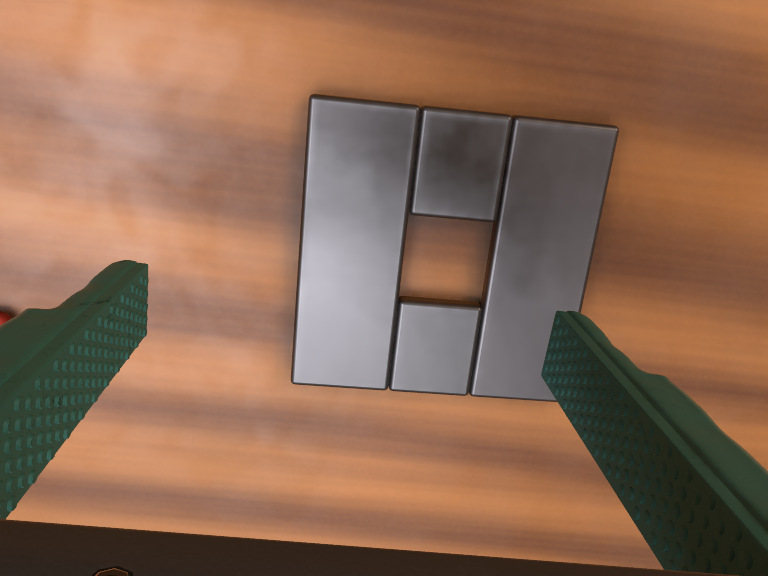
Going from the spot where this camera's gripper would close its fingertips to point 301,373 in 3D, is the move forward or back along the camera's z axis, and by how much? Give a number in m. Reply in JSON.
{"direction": "forward", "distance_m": 0.054}

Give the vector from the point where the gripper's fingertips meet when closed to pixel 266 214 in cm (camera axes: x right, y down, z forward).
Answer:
(-3.6, -3.9, 4.1)

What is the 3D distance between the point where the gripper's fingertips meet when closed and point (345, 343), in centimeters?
5.3

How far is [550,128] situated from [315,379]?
13.3 cm

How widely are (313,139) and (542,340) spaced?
121 mm

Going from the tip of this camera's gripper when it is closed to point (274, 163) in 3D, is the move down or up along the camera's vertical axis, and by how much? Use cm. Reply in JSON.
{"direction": "up", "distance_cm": 5.8}

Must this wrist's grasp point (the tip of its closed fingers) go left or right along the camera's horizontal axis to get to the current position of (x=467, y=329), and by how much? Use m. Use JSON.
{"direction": "right", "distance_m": 0.043}

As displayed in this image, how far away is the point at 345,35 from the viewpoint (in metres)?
0.23

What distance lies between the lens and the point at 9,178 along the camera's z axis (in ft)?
0.79

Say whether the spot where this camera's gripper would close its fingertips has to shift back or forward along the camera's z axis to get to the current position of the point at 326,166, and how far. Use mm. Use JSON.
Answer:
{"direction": "forward", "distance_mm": 29}

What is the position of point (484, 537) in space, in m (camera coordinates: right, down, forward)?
(0.047, 0.117, 0.303)

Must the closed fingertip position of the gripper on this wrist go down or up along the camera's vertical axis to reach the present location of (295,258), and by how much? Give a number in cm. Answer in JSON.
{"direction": "up", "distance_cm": 2.3}

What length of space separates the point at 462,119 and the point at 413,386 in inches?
4.26

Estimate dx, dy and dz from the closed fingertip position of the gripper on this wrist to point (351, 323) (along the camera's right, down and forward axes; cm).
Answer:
(-0.3, 0.3, 4.9)

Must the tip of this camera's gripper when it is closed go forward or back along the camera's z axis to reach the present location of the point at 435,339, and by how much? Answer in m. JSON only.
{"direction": "forward", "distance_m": 0.053}

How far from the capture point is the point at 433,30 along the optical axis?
9.11 inches

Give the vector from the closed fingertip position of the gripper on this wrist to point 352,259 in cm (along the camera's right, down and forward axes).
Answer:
(-0.2, -2.2, 4.0)

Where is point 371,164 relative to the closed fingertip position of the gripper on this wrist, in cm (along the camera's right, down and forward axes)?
(0.5, -5.6, 2.9)

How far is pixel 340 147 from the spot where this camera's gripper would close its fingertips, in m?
0.07

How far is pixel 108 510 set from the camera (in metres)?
0.29
